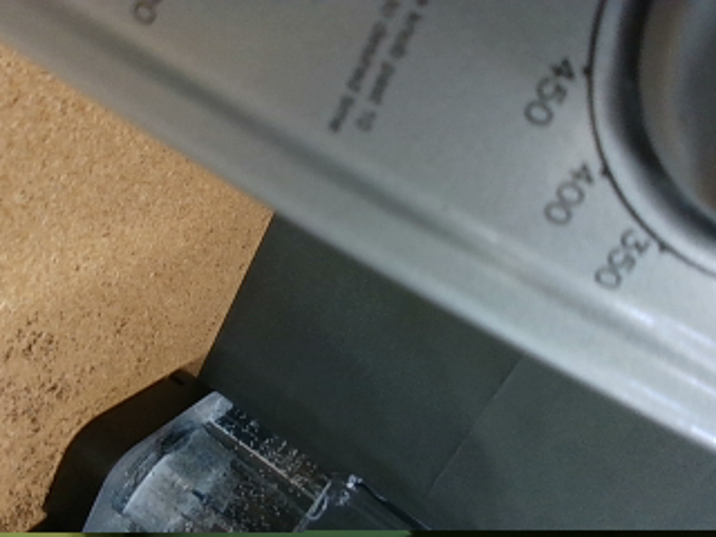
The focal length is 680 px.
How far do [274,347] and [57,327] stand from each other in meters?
0.206

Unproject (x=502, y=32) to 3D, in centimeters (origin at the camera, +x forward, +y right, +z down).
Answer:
(6.4, 1.2, -2.2)

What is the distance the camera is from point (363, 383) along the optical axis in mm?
487

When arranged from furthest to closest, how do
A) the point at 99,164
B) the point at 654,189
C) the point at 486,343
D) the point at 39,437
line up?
the point at 486,343, the point at 39,437, the point at 99,164, the point at 654,189

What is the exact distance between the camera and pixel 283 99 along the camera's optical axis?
0.071m

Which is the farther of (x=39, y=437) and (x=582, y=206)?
(x=39, y=437)

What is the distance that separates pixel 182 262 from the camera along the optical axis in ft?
1.305

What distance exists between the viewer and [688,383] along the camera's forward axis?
72mm

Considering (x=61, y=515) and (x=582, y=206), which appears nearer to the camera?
(x=582, y=206)

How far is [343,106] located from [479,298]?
0.081 feet

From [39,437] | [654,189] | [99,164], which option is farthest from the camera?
[39,437]

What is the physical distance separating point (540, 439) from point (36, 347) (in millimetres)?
301

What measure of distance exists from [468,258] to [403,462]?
0.442m

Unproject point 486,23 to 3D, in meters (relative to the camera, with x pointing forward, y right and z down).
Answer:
(0.064, 0.011, -0.023)

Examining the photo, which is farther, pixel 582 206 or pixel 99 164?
pixel 99 164

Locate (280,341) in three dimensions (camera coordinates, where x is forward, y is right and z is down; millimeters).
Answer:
(506, -65, 56)

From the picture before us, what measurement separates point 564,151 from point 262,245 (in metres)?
0.435

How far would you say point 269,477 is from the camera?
45.7 cm

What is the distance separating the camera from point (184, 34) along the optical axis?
7.2 cm

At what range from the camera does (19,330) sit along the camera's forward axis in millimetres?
295

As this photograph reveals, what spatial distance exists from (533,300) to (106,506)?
0.401 meters

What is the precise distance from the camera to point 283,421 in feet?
1.722

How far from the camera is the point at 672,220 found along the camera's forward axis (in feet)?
0.215
